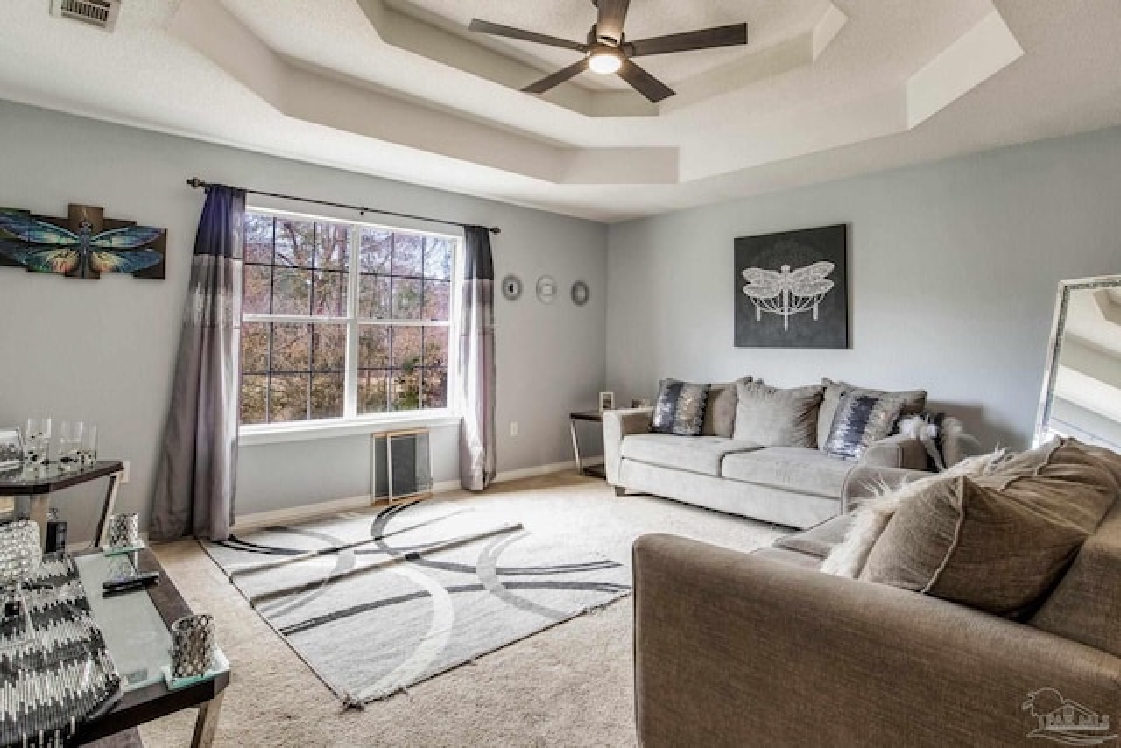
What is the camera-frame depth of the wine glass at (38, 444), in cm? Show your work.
Edge pixels: (38, 418), (37, 465)
Real size parallel to the image plane ~ 23.8 cm
Apparent size = sqrt((38 - 37)**2 + (465 - 418)**2) = 47 px
Focal length ~ 560 px
Depth = focal length * real size / apparent size = 560 * 23.8 / 47 = 283.6 cm
